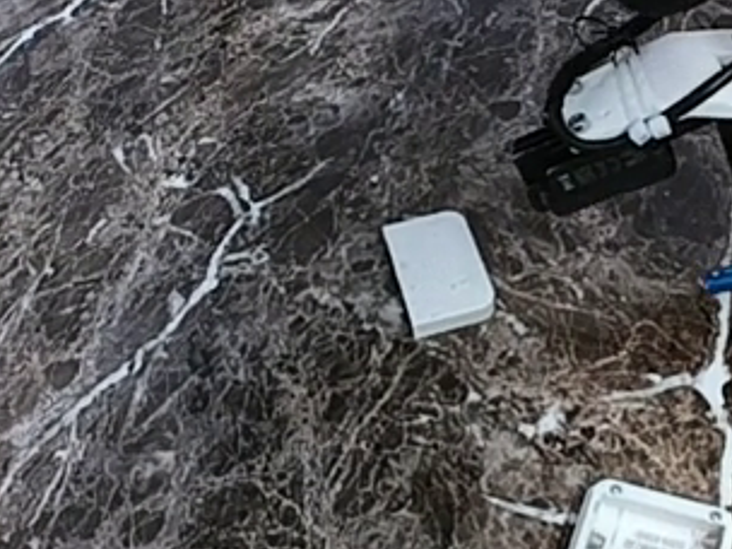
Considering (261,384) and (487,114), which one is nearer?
(261,384)

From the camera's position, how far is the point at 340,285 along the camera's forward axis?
1.158 ft

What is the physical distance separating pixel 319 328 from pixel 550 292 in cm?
9.7

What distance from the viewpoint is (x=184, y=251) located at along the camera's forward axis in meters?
0.38

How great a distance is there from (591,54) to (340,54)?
215 mm

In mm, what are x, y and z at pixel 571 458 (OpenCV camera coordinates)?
(74, 68, 291)

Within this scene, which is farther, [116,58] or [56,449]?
[116,58]

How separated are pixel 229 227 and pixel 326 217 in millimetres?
46

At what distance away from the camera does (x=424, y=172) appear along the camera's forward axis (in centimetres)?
38.9

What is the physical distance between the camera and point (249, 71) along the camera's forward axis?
1.492 ft

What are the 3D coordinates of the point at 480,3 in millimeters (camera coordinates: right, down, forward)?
(66, -161, 470)

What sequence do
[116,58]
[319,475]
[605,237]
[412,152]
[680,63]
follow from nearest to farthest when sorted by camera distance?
[680,63]
[319,475]
[605,237]
[412,152]
[116,58]

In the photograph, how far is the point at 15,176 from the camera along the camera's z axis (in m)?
0.43

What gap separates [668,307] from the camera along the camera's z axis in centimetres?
32.5

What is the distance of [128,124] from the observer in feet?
1.44

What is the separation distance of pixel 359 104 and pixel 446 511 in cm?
22.3

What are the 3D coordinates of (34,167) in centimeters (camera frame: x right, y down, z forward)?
(-18.3, -5.7, 42.9)

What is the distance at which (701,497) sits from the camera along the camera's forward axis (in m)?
0.27

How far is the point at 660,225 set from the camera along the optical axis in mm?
351

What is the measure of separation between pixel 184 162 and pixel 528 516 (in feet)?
0.81

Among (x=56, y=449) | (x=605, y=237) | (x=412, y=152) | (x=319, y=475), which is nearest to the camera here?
(x=319, y=475)

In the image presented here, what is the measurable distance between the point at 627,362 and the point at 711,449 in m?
0.05

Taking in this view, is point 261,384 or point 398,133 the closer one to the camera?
point 261,384
